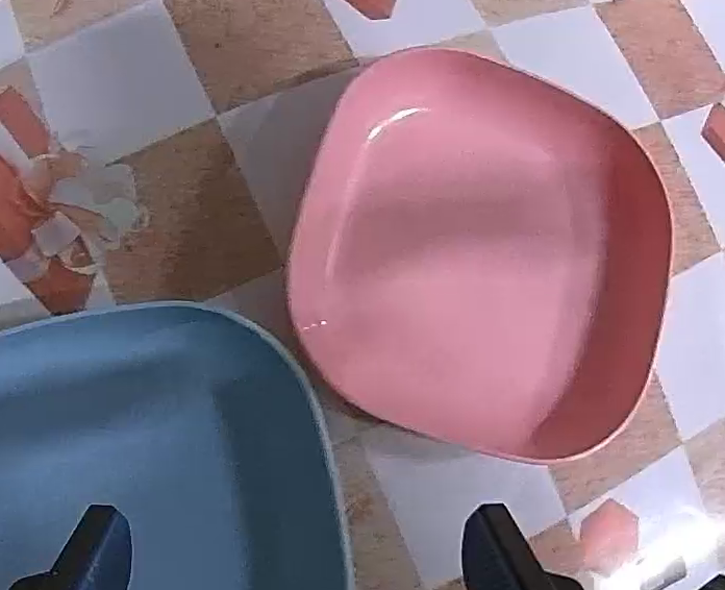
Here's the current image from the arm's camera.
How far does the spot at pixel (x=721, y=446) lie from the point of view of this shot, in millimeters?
I'd say 244 mm.
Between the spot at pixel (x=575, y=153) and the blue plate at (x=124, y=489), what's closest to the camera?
The blue plate at (x=124, y=489) is the nearer one.
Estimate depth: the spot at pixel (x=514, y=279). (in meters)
0.24 m.
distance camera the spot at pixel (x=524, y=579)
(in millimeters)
The camera is 85 mm from the spot at pixel (x=524, y=579).
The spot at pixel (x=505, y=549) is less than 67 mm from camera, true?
No.
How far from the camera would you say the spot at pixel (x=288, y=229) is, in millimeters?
The camera is 230 mm from the spot at pixel (x=288, y=229).
